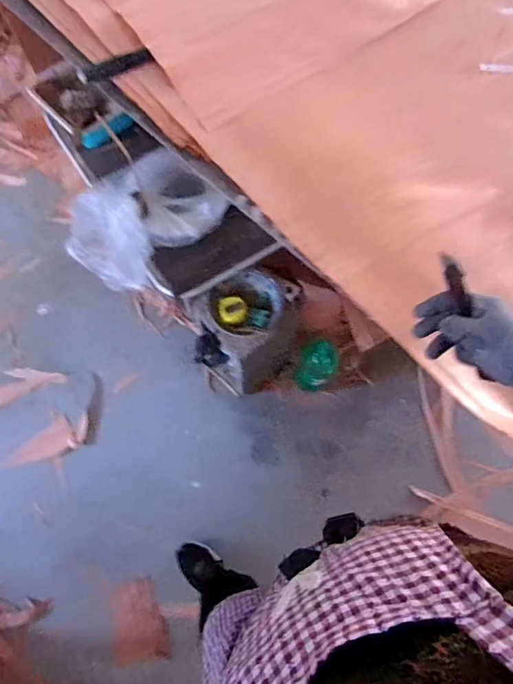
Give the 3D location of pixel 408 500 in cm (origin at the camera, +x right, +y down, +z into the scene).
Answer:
(44.1, 46.1, 127.2)

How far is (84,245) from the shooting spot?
2.495 feet

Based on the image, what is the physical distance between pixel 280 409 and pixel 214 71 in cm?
89.4

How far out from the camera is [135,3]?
76.2 centimetres

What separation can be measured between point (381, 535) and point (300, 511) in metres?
0.979

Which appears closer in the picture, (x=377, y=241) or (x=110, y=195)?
(x=377, y=241)

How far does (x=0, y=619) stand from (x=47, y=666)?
174 mm

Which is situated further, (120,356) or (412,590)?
(120,356)

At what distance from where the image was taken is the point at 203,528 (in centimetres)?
130.9

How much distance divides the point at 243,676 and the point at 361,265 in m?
0.480

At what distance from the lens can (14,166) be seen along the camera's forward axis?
169.7 cm

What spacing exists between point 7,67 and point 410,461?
209.6 cm

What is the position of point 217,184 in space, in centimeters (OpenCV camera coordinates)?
(-6.0, -24.4, 67.6)

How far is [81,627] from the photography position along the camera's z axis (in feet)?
3.968

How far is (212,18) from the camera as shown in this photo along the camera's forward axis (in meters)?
0.769

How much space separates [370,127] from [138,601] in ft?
4.059

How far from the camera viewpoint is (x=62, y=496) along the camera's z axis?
4.237 ft

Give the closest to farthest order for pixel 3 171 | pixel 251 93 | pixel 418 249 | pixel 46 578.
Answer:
pixel 418 249
pixel 251 93
pixel 46 578
pixel 3 171

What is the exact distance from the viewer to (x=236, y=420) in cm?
134.9

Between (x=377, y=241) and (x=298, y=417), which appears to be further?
(x=298, y=417)

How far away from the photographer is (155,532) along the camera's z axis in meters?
1.328

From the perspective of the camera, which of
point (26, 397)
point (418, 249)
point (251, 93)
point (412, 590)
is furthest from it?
point (26, 397)

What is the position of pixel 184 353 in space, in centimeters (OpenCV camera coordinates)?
(-23.5, 3.7, 142.7)
